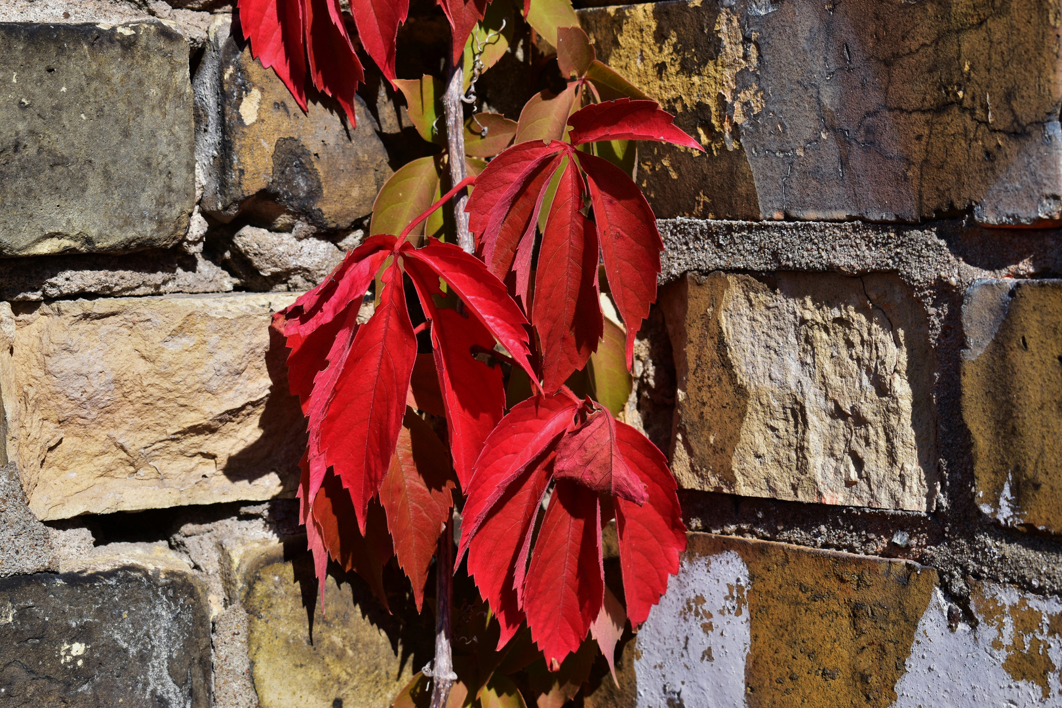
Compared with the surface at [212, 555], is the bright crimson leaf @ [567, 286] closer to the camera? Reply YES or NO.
YES

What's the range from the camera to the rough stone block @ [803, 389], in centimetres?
45.4 cm

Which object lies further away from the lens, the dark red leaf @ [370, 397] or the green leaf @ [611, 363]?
The green leaf

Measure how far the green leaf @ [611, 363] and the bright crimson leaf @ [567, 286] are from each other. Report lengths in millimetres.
80 mm

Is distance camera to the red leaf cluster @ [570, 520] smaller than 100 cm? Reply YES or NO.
YES

